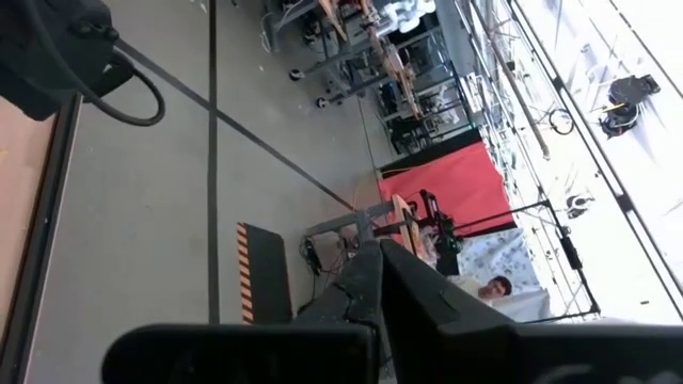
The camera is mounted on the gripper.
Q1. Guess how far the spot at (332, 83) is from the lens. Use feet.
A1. approximately 15.4 ft

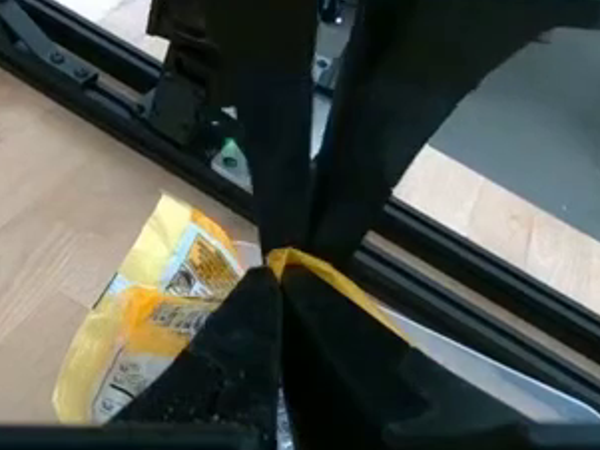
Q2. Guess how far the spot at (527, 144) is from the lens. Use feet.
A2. approximately 8.0 ft

